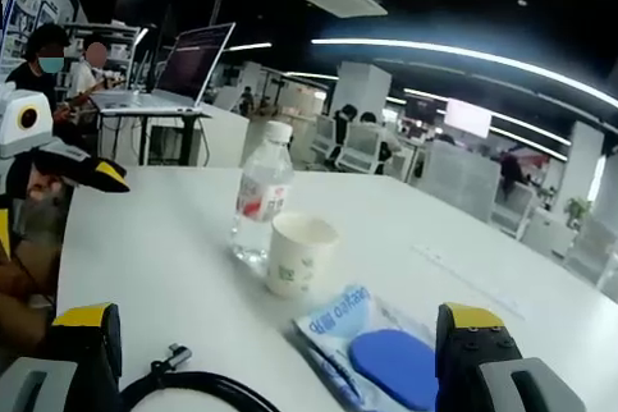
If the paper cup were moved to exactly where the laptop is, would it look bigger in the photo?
no
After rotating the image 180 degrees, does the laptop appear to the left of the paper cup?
no
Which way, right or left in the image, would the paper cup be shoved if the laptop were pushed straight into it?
right
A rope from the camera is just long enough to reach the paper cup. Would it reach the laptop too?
no
